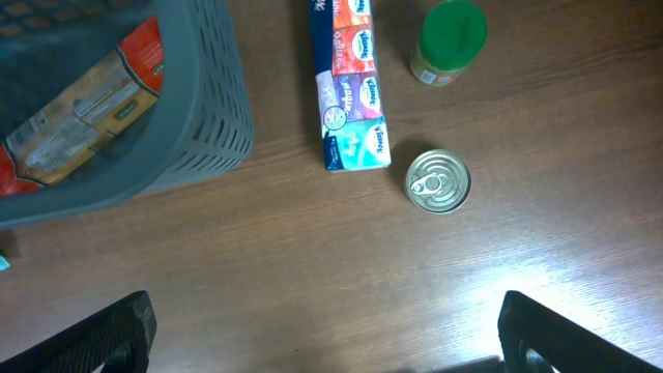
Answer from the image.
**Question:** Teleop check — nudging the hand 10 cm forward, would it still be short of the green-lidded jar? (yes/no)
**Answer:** yes

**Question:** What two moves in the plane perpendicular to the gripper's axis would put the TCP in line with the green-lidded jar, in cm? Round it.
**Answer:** right by 13 cm / up by 7 cm

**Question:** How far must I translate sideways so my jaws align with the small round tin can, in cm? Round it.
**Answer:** right by 13 cm

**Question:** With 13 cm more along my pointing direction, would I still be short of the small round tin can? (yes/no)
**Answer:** yes

